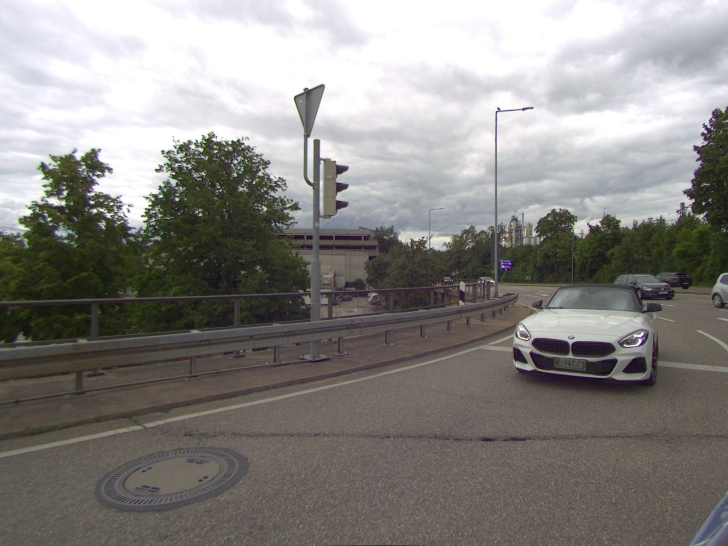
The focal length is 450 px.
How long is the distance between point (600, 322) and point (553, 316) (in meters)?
0.68

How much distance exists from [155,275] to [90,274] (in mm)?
3498

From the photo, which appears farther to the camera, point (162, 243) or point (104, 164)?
point (104, 164)

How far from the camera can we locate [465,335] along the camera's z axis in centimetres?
1027

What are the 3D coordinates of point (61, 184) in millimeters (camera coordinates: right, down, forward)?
(-14552, -4071, 22218)

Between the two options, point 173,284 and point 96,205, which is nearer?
point 173,284

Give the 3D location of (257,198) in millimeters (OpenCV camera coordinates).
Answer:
(-5070, -3438, 21711)

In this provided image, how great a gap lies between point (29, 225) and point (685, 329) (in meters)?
27.2

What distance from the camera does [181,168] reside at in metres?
22.3

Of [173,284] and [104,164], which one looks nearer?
[173,284]

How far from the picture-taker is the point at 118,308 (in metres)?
24.3

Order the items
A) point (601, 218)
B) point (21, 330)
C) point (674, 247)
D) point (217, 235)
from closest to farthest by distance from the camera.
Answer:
point (217, 235) → point (21, 330) → point (674, 247) → point (601, 218)

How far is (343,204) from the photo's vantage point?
299 inches

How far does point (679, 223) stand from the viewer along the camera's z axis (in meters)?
50.6

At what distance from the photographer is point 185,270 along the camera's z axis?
20679 millimetres

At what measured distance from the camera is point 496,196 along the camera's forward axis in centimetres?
2708

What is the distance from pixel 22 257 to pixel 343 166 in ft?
64.2

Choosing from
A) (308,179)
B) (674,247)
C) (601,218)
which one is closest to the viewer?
(308,179)

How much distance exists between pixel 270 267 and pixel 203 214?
4096mm

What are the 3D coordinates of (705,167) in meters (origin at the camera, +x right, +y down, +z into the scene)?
(27.48, -8.14, 35.32)

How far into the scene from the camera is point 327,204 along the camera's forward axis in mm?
7622

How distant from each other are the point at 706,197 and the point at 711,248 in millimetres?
11159

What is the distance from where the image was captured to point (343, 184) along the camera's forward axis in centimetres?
769
